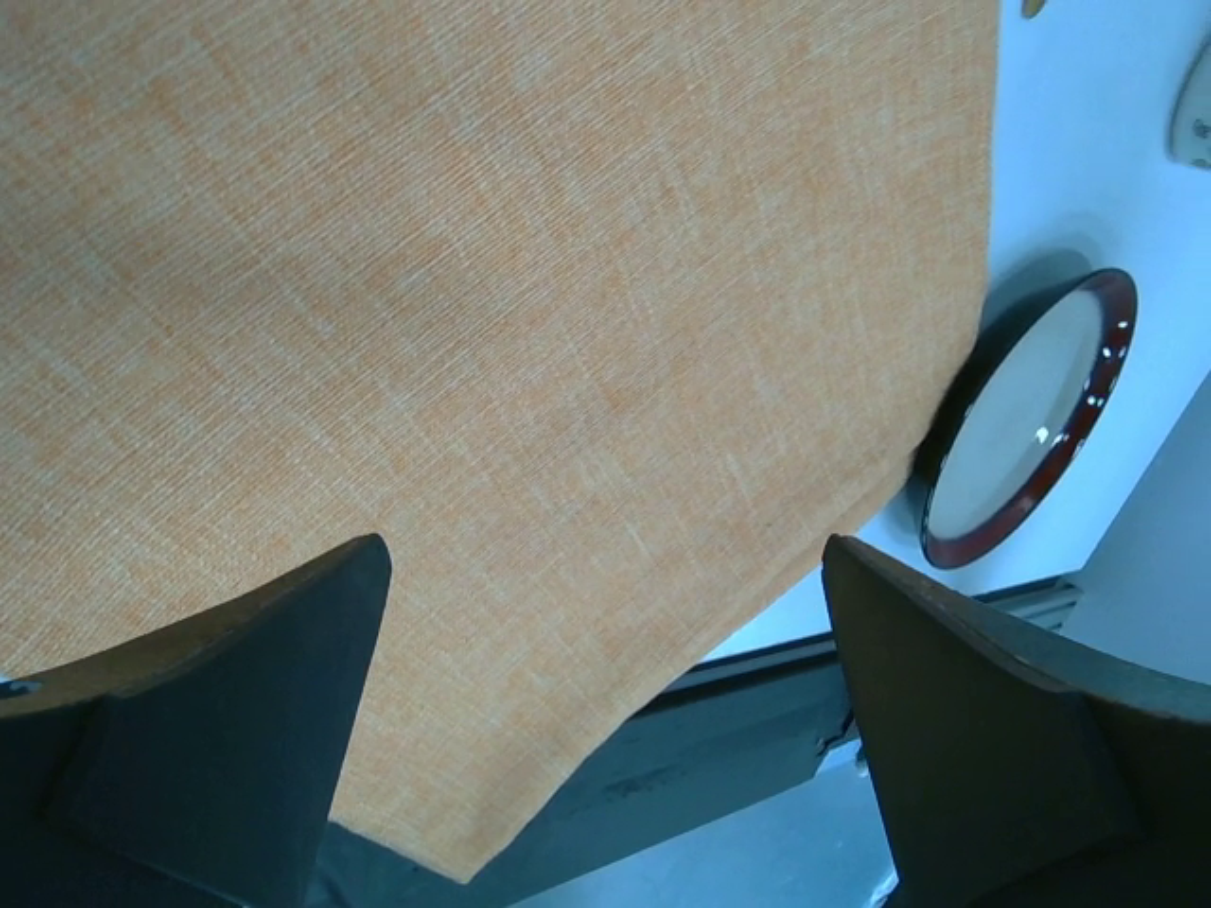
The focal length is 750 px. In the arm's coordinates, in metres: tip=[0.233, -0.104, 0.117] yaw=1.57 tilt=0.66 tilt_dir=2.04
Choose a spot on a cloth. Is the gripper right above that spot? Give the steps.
Cloth: pixel (578, 297)
Going straight down, the gripper lands at: (410, 366)
Gap right in the picture ≈ 0.057 m
Gap up in the picture ≈ 0.008 m
Picture right, in the arm's axes = (cos(yaw), sin(yaw)) = (cos(1.57), sin(1.57)) = (0.001, 1.000)
Picture up, in the arm's axes = (-sin(yaw), cos(yaw)) = (-1.000, 0.001)
Move = gap right · picture right + gap up · picture up = 0.057 · (0.001, 1.000) + 0.008 · (-1.000, 0.001) = (-0.008, 0.057) m
New position = tip + move = (0.233, -0.104) + (-0.008, 0.057) = (0.225, -0.047) m
Distance to move = √((-0.008)² + 0.057²) = 0.058 m
Lined up (within 0.02 m)? 0.058 ≥ 0.02, so no
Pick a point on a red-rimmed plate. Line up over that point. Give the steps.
Red-rimmed plate: pixel (1024, 405)
Going straight down, the gripper lands at: (410, 366)
Gap right in the picture ≈ 0.376 m
Gap up in the picture ≈ -0.133 m
Picture right, in the arm's axes = (cos(yaw), sin(yaw)) = (cos(1.57), sin(1.57)) = (0.001, 1.000)
Picture up, in the arm's axes = (-sin(yaw), cos(yaw)) = (-1.000, 0.001)
Move = gap right · picture right + gap up · picture up = 0.376 · (0.001, 1.000) + (-0.133) · (-1.000, 0.001) = (0.133, 0.376) m
New position = tip + move = (0.233, -0.104) + (0.133, 0.376) = (0.366, 0.272) m
Distance to move = √(0.133² + 0.376²) = 0.399 m
Already lined up (within 0.02 m)? 0.399 ≥ 0.02, so no
